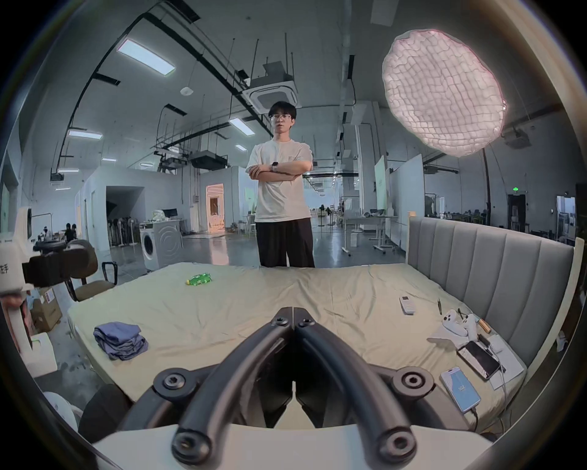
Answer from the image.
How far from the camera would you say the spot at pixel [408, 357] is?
The camera is 0.34 m from the spot at pixel [408, 357].
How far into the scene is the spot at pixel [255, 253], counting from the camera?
Around 3.98 m.
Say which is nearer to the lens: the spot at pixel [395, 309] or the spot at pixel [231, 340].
The spot at pixel [231, 340].
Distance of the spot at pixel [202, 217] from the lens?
Estimated at 7.49 m.
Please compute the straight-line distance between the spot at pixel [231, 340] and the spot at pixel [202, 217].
About 8.20 m apart.
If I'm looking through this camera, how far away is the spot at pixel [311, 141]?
6.75 m from the camera.
